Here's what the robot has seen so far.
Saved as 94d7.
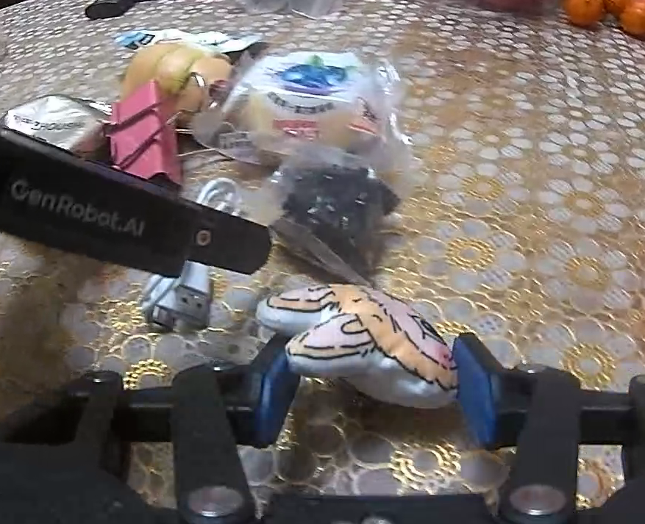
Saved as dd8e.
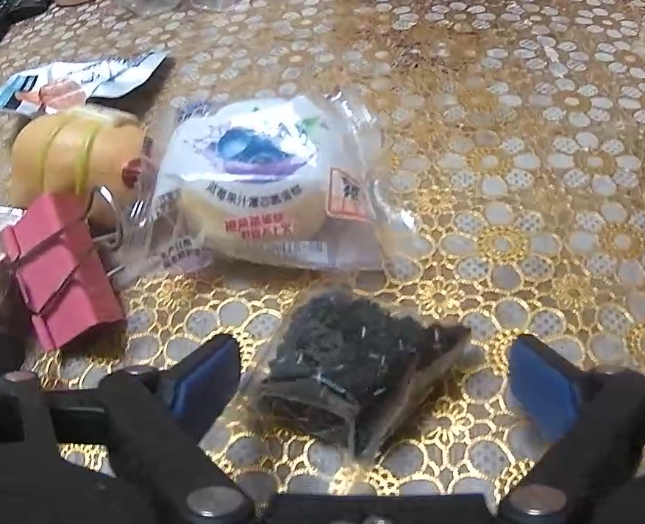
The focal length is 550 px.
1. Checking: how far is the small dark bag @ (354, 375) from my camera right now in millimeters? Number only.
146
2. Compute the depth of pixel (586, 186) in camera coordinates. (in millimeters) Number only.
212
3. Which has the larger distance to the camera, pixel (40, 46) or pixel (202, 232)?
pixel (40, 46)
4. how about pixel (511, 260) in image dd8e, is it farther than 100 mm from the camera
yep
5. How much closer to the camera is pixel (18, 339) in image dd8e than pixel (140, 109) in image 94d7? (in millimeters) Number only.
61
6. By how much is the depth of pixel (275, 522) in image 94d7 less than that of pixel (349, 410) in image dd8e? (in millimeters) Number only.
88
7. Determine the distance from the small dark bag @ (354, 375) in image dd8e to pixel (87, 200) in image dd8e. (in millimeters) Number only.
127
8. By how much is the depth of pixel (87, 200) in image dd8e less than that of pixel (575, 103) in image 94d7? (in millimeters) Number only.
103
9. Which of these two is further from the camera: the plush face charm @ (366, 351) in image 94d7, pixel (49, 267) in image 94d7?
pixel (49, 267) in image 94d7
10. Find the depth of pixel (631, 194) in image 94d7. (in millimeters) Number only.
237
